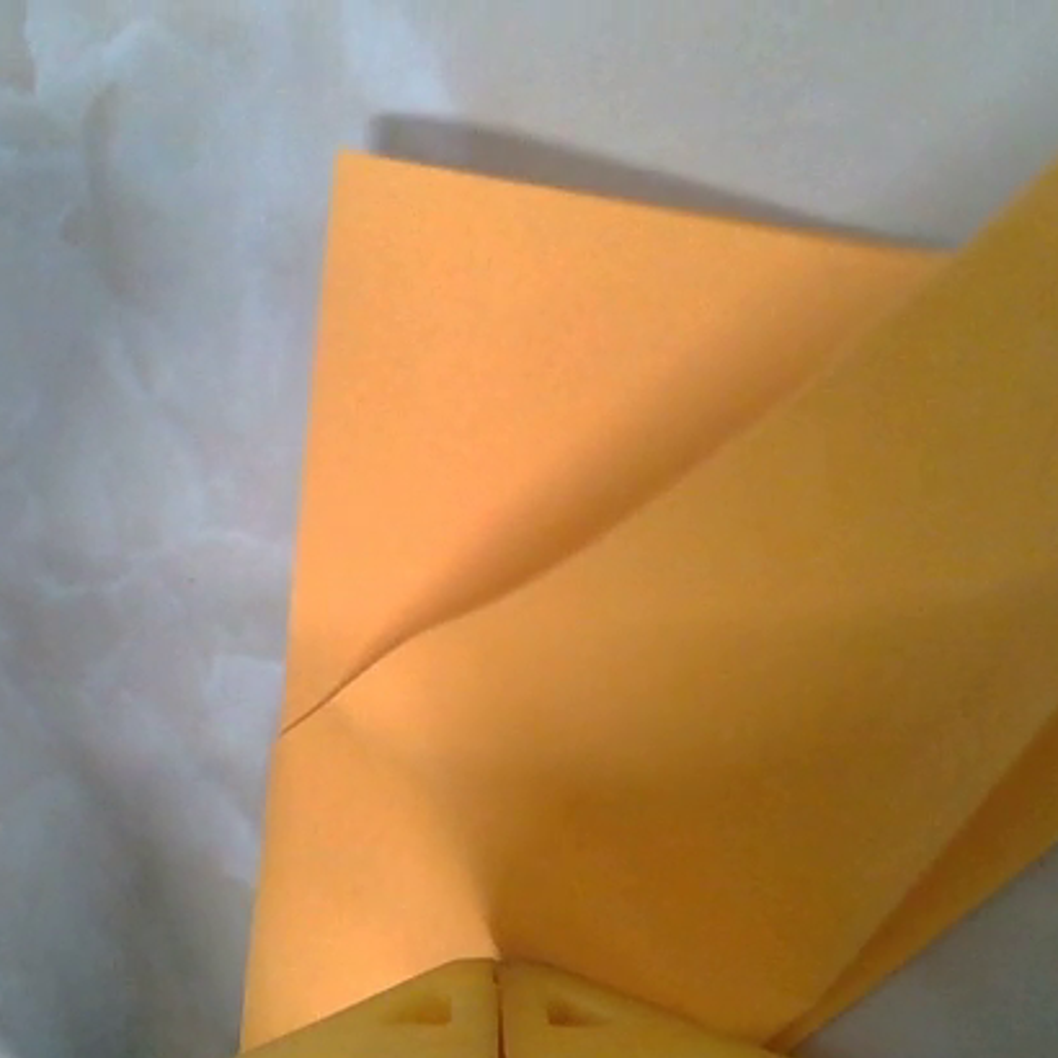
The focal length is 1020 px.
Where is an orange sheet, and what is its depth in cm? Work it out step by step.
Location: (765, 574)
Edges: (778, 230), (782, 1040)
Size in the image = √((782 - 778)² + (1040 - 230)²) = 810 px
True size ≈ 5.7 cm
Distance = focal length · true size / size in the image = 1020 · 5.7 / 810 = 7.2 cm
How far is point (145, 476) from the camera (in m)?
0.12
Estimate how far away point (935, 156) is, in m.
0.06
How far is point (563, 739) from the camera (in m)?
0.08
